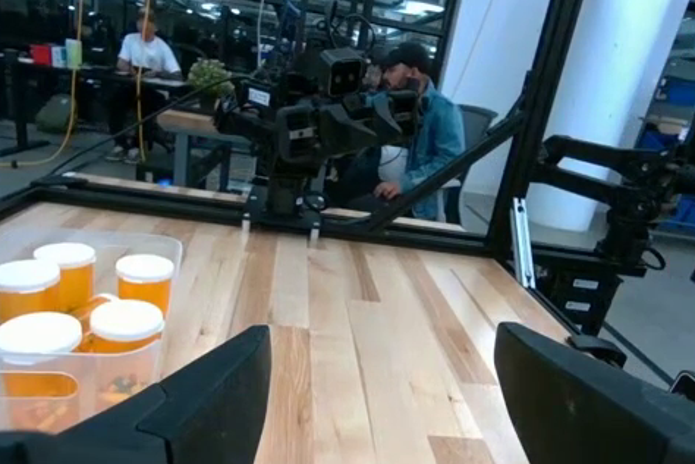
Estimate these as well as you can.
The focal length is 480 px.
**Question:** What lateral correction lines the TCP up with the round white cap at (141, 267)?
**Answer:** Probably 0.159 m left.

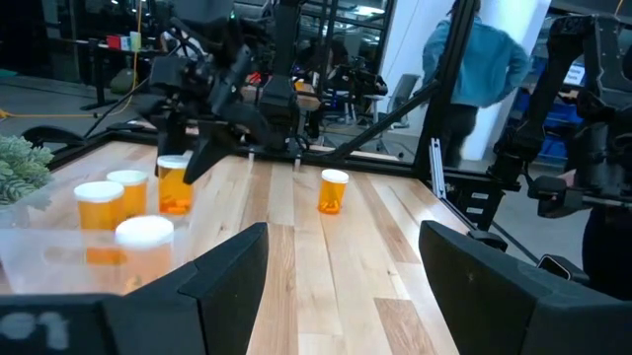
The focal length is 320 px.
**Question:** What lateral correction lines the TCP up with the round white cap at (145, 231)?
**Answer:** Probably 0.164 m left.

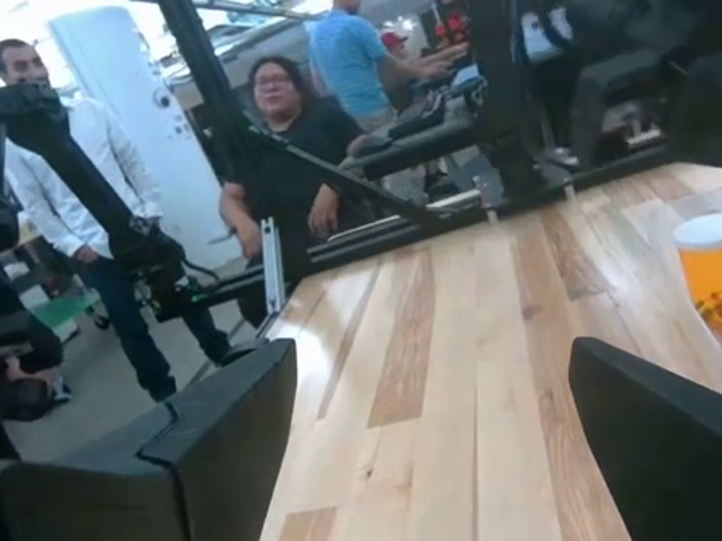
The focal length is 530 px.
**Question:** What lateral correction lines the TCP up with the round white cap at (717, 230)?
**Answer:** Probably 0.204 m right.

